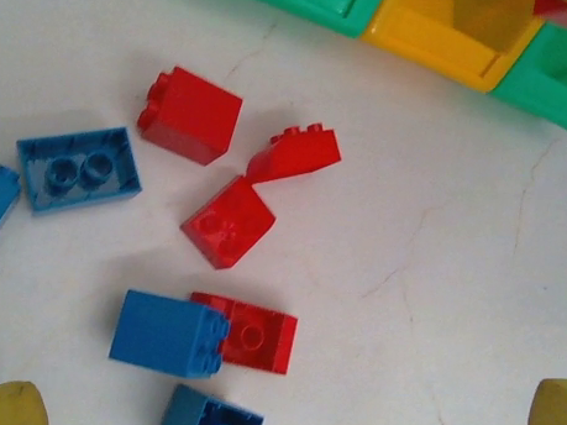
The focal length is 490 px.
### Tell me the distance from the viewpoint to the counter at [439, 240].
I'd say 35.4 cm.

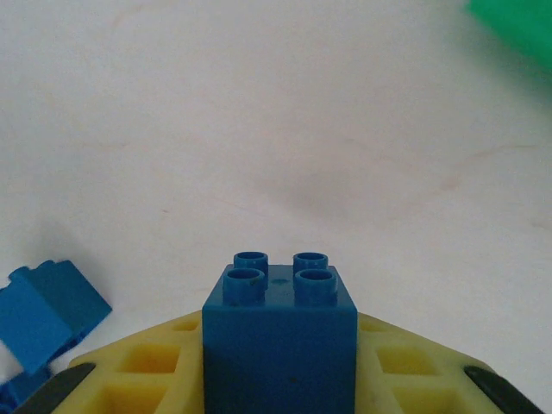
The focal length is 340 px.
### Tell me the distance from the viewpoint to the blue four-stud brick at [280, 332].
I'd say 7.0 cm.

